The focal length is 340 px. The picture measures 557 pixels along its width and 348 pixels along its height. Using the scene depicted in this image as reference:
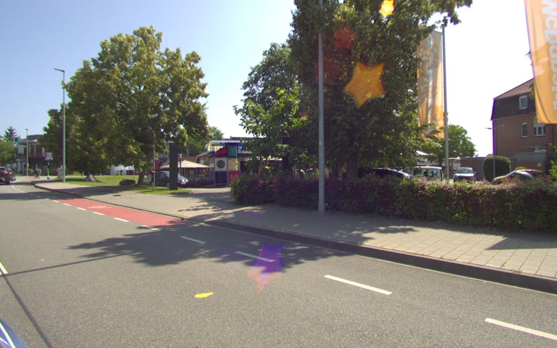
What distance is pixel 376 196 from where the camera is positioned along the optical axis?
9145 mm

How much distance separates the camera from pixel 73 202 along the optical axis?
16.0 meters

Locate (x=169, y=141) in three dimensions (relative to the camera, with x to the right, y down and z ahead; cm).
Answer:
(-802, -233, 2512)

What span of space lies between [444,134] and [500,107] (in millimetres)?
54707

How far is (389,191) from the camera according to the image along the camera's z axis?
8933 millimetres

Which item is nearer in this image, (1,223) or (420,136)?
(1,223)

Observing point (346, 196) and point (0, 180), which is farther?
point (0, 180)

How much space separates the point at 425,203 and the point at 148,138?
19.1 meters

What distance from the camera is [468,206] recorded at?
7748 millimetres

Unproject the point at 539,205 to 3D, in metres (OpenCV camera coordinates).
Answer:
(5.21, 0.61, 6.92)

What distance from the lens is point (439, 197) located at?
322 inches

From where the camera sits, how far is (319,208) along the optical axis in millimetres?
10562

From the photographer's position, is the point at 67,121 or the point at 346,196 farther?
the point at 67,121

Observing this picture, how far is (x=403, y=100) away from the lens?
10498mm

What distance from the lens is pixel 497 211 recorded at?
7.45 metres

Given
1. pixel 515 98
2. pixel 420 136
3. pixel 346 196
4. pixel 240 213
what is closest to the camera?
pixel 346 196

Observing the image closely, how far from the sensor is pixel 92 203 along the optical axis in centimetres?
1559

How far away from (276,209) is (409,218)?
4.14 m

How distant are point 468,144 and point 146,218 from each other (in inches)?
3008

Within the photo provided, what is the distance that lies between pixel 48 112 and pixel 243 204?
1351 inches

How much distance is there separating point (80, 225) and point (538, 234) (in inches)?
418

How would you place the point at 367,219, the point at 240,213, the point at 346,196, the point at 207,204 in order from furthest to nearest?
the point at 207,204
the point at 240,213
the point at 346,196
the point at 367,219

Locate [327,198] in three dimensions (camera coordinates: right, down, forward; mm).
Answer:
(1456, 723, 10353)
